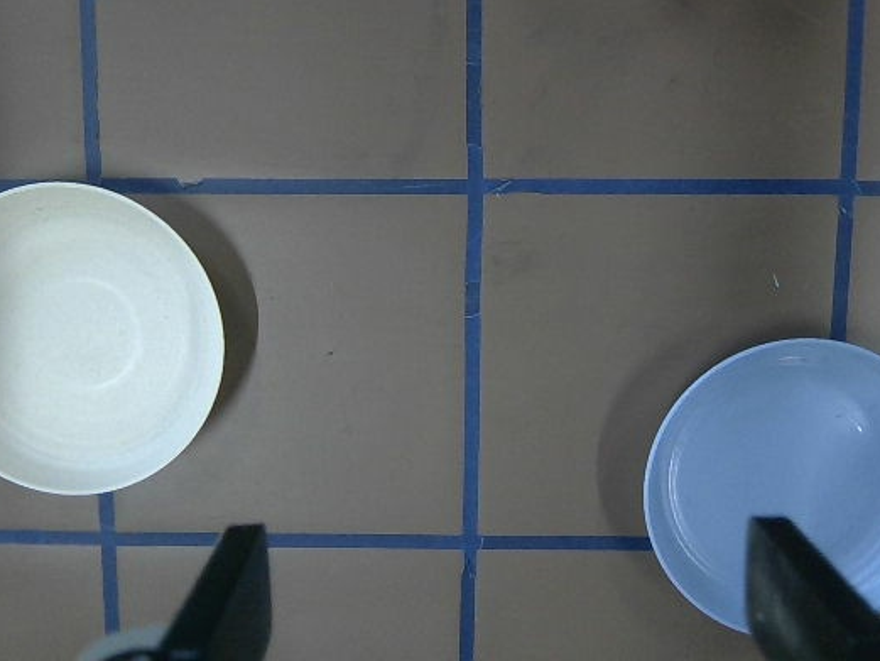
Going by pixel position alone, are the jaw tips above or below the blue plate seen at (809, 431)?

below

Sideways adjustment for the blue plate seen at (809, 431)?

22.7cm right

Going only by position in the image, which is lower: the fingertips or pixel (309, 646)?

pixel (309, 646)

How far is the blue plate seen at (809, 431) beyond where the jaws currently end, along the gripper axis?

34.7cm

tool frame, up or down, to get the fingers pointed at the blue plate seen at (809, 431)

down

